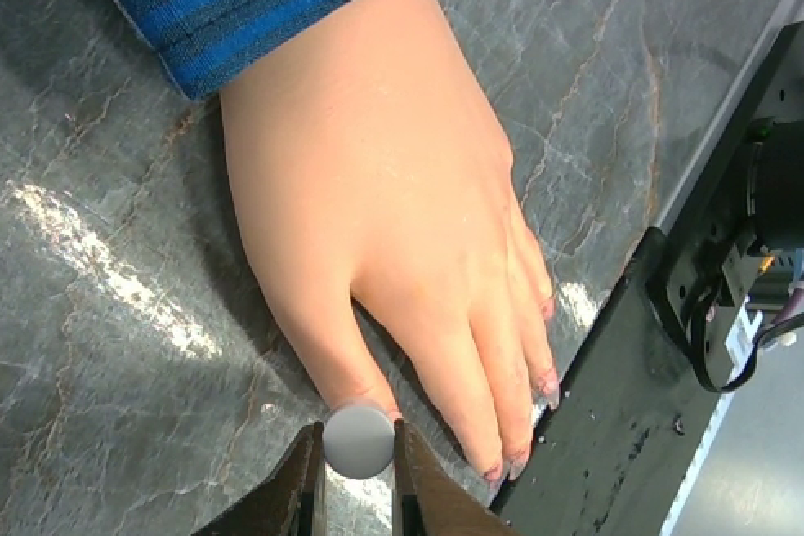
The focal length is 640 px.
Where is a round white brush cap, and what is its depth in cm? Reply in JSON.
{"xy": [360, 440], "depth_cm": 13.7}
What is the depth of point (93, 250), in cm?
14.2
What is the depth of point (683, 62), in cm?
29.0
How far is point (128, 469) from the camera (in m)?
0.153
